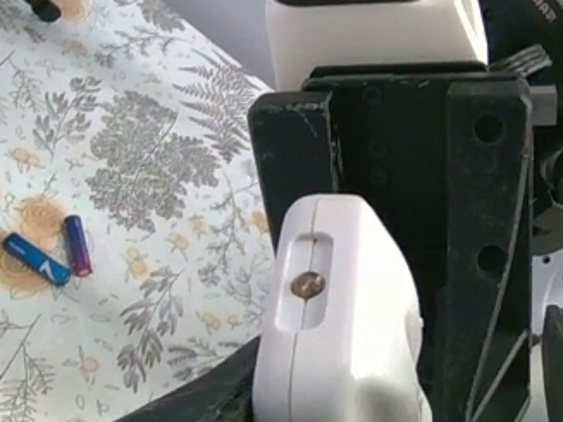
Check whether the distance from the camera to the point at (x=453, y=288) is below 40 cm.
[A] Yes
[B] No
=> A
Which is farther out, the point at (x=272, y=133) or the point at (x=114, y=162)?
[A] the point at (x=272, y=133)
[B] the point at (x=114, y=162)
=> B
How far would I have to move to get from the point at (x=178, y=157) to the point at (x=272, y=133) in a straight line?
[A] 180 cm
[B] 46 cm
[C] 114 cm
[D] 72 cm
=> B
